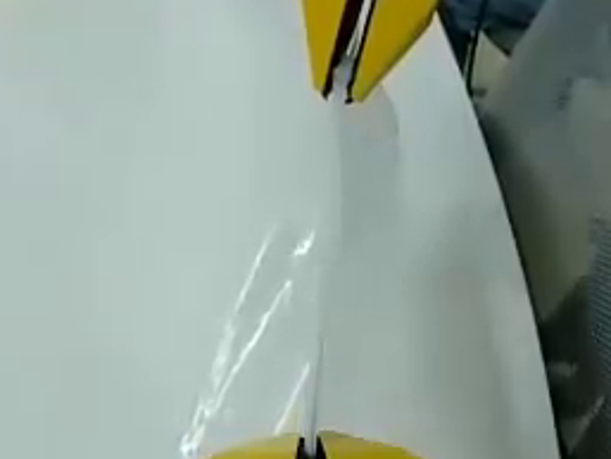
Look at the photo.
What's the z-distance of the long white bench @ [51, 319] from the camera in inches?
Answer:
Somewhere near 13.1 in.
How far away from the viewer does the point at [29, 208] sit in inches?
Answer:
About 15.7 in from the camera.
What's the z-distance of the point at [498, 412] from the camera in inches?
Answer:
About 10.3 in.
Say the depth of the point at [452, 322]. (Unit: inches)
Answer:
11.7 in, roughly.
